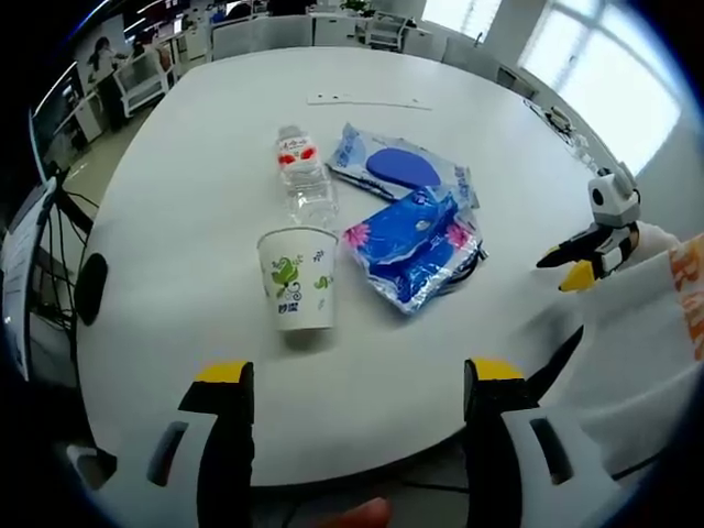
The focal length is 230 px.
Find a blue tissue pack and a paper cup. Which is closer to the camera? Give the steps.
Blue tissue pack: at (389, 167), depth ≈ 30.5 cm
Paper cup: at (297, 255), depth ≈ 17.6 cm
Comparison: 17.6 < 30.5
Closer: paper cup
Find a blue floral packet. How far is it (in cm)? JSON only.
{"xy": [421, 241], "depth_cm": 22.5}
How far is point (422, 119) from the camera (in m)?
0.415
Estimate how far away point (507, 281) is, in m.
0.274
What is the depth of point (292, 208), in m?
0.248
